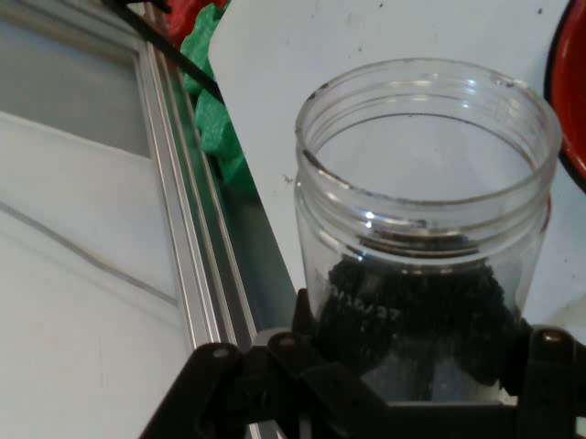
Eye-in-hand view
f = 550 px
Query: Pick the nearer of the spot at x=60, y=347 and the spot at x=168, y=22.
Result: It looks like the spot at x=60, y=347 is nearer.
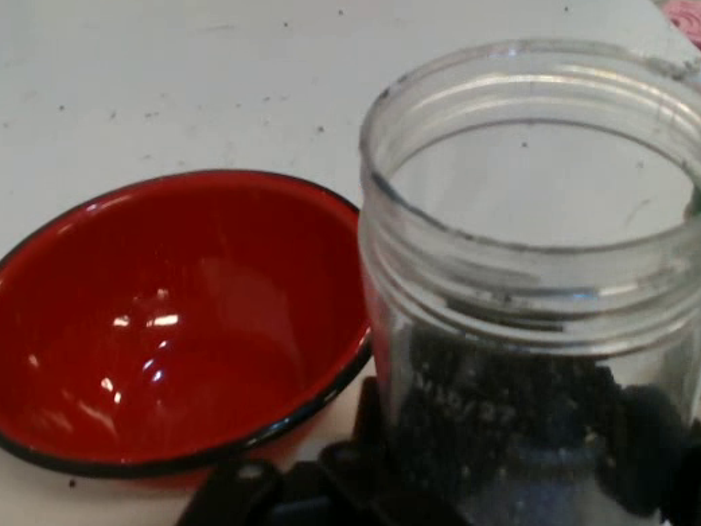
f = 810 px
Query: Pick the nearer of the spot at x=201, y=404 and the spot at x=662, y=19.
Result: It looks like the spot at x=201, y=404 is nearer.
